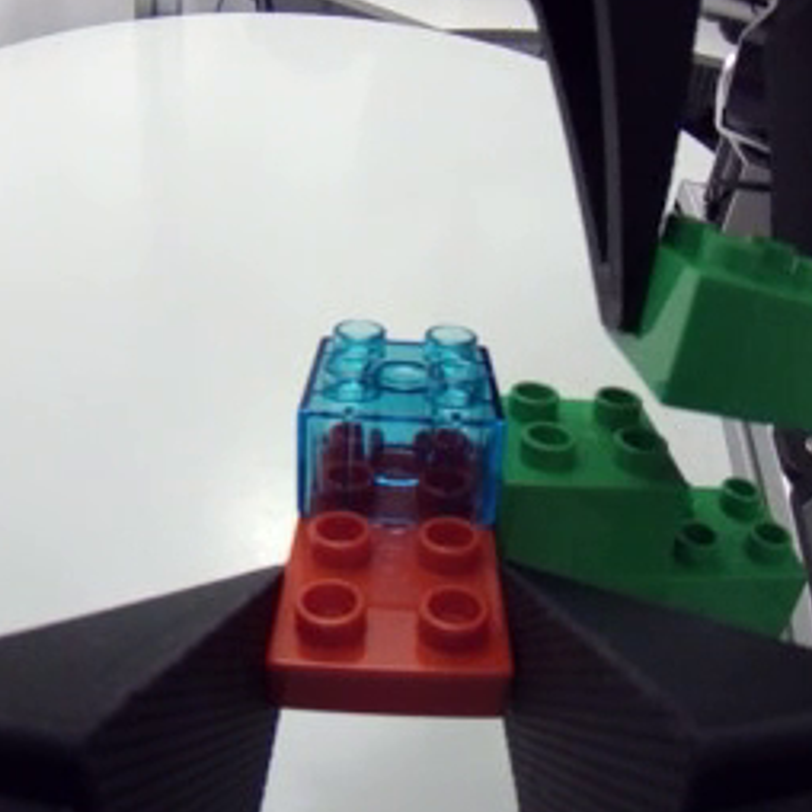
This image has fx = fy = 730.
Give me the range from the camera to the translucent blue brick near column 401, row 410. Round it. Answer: 0.11 metres
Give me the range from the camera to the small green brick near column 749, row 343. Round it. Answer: 0.09 metres
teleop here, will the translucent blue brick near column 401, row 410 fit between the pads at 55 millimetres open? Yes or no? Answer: yes
